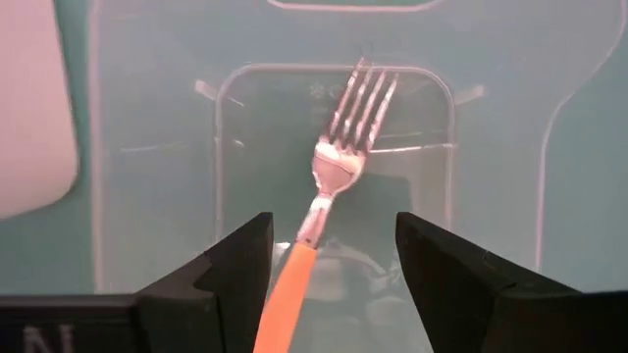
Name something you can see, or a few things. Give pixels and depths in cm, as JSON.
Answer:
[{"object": "orange-handled metal fork", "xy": [334, 186], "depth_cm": 15.1}]

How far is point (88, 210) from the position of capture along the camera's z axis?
0.169 metres

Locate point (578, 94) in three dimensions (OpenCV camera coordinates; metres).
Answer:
(0.137, -0.041, 0.163)

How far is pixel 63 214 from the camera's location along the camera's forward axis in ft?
0.553

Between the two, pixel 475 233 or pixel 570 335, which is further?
pixel 475 233

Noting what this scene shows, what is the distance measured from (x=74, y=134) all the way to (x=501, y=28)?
0.737 feet

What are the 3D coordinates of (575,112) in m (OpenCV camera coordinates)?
(0.136, -0.032, 0.163)

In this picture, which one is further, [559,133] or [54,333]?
[559,133]

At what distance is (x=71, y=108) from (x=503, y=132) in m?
0.222

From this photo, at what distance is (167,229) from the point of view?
169 mm

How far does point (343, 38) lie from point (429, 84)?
5.0cm

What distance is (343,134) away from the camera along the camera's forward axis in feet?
0.515

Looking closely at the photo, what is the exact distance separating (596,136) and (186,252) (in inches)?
8.77

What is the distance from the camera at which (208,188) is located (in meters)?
0.168

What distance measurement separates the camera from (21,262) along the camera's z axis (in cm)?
17.0

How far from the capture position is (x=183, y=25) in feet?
0.536

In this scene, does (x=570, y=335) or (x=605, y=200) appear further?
(x=605, y=200)

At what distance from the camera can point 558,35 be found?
0.528 ft
